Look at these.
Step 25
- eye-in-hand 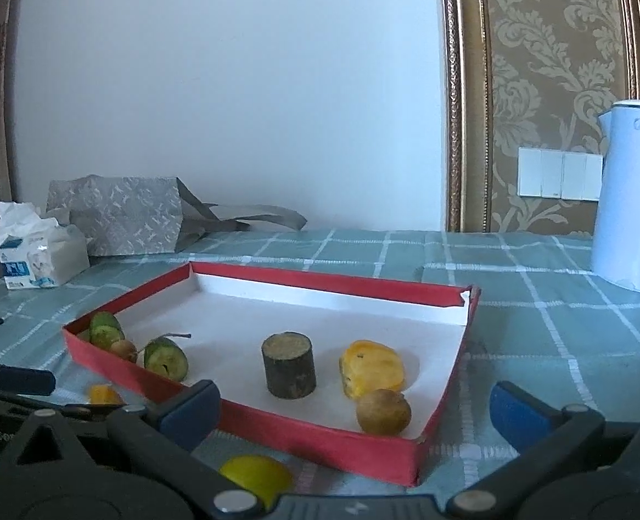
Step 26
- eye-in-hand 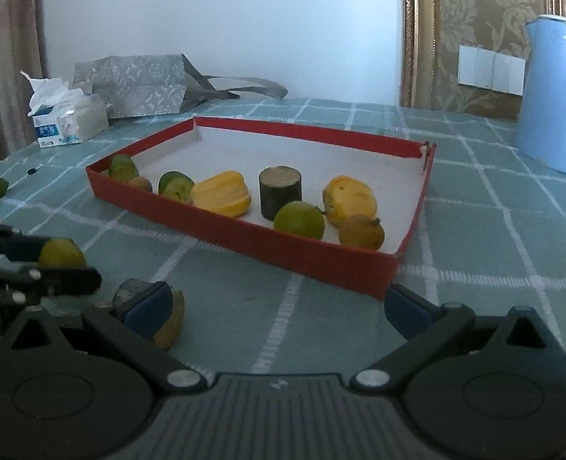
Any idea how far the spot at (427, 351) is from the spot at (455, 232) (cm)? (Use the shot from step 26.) 20.8 centimeters
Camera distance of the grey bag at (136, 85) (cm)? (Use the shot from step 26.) 54.7 centimeters
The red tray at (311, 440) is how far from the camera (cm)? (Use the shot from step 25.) 19.8 centimeters
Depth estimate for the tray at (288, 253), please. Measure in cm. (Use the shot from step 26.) 20.5 centimeters
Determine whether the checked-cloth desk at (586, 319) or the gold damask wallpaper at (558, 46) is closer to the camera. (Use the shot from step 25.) The checked-cloth desk
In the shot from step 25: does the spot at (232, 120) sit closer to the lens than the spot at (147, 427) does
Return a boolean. False
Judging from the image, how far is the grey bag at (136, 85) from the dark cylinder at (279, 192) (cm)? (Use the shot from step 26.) 48.8 centimeters
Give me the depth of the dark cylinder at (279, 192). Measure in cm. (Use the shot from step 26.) 24.6 centimeters
